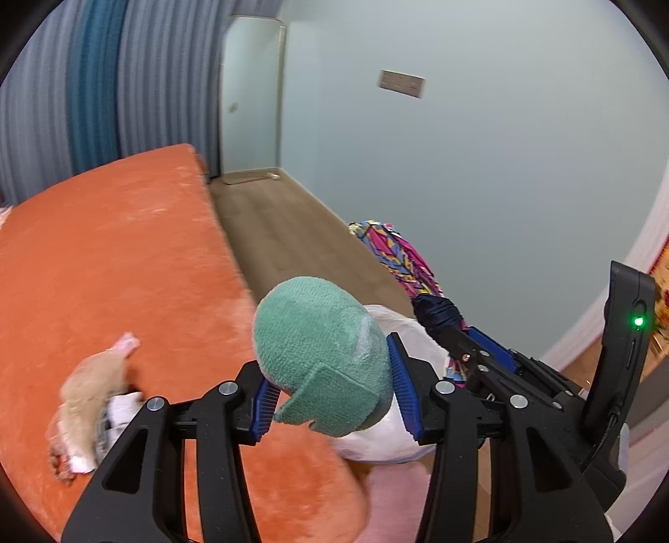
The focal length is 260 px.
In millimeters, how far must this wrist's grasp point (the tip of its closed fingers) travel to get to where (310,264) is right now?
1183

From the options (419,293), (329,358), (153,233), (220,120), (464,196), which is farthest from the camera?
(220,120)

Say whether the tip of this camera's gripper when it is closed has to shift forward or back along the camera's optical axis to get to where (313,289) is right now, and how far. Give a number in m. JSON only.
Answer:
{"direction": "back", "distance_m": 0.029}

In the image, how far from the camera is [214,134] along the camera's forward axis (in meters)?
1.615

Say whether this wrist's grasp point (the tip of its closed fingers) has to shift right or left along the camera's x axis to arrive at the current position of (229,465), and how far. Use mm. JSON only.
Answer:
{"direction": "left", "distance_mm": 26}

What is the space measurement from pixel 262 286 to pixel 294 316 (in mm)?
1088

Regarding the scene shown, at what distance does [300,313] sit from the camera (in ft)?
0.305

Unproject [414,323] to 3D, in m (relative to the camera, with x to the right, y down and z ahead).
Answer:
(0.143, 0.093, 0.442)

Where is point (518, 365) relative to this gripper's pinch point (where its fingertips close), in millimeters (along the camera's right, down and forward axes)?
(139, 37, 19)

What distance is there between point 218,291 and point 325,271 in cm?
84.5

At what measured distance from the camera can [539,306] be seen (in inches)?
27.21

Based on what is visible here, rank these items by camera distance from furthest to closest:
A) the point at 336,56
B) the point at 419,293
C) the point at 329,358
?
the point at 336,56 > the point at 419,293 > the point at 329,358

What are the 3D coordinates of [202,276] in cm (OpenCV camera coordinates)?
(-27.1, 1.1, 47.9)

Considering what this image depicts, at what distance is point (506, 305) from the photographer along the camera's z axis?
0.810 metres

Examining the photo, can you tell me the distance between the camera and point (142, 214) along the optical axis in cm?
60.7

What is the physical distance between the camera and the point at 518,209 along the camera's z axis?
2.244 feet

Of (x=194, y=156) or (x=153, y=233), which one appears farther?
(x=194, y=156)

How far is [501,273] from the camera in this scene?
801mm

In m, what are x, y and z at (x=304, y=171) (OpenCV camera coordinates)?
(-0.219, -0.717, 1.734)

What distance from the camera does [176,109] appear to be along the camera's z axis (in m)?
1.311

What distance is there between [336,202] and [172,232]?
109.9 cm

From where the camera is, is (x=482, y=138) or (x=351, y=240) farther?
(x=351, y=240)

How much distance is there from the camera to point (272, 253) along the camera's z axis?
1318 mm

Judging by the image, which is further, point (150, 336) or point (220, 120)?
point (220, 120)

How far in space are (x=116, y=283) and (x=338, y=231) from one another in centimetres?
127.3

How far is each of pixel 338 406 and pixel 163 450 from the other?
2.55 inches

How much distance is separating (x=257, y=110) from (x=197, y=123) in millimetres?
500
